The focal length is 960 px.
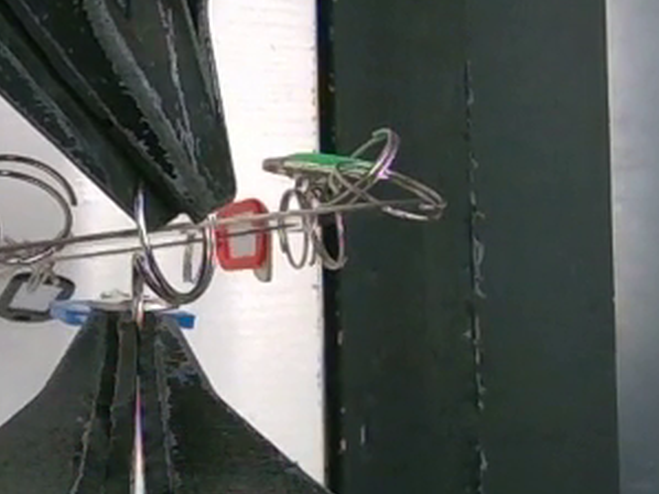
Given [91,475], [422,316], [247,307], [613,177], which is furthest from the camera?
[613,177]

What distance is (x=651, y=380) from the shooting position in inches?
18.19

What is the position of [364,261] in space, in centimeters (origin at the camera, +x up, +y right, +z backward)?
(-0.6, 1.3, -41.7)

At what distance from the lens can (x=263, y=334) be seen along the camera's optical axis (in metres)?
0.40

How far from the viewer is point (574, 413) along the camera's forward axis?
448 millimetres

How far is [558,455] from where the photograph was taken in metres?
0.45

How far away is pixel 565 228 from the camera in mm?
448

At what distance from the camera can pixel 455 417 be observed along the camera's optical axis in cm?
43.0

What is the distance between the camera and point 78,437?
3.59 inches

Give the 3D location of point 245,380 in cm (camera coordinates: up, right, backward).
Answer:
(-5.5, -3.6, -39.8)

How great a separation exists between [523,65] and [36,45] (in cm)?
35.2

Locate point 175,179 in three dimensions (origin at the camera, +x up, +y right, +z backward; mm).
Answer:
(10, -22, -136)

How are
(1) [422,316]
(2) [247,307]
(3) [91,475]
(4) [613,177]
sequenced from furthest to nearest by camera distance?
1. (4) [613,177]
2. (1) [422,316]
3. (2) [247,307]
4. (3) [91,475]

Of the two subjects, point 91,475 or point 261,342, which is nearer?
point 91,475

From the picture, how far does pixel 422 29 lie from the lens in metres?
0.43

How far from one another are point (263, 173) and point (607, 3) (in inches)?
7.09

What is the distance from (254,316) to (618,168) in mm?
181

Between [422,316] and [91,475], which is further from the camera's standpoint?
[422,316]

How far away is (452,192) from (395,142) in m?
0.04

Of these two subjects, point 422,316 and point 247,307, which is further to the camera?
point 422,316

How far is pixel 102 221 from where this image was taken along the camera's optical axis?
381 millimetres

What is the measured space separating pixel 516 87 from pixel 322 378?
0.15 meters
